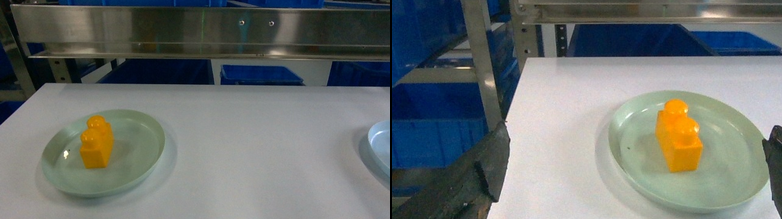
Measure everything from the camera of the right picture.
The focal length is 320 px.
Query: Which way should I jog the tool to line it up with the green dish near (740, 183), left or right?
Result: right
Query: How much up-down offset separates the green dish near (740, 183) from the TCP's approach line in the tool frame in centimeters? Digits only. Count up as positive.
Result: -19.4
